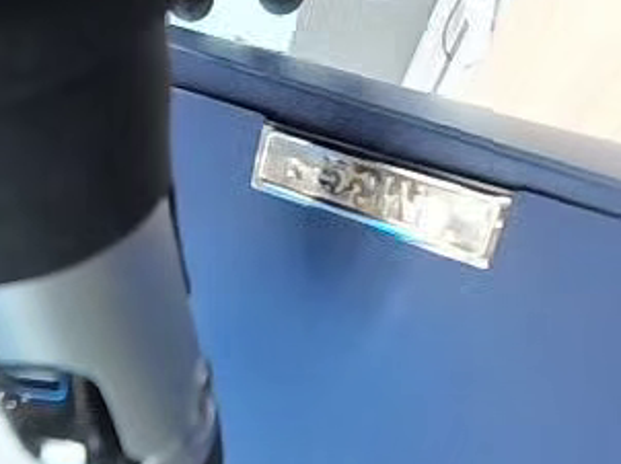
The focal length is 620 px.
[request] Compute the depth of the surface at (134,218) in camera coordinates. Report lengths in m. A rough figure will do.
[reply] 0.06 meters
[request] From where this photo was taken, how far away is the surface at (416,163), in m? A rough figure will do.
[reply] 0.14 meters
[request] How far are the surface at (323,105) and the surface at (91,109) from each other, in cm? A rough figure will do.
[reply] 9 centimeters
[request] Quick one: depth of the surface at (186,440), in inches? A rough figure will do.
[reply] 3 inches
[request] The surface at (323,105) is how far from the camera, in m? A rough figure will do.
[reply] 0.14 meters
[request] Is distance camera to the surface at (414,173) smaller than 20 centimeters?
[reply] Yes
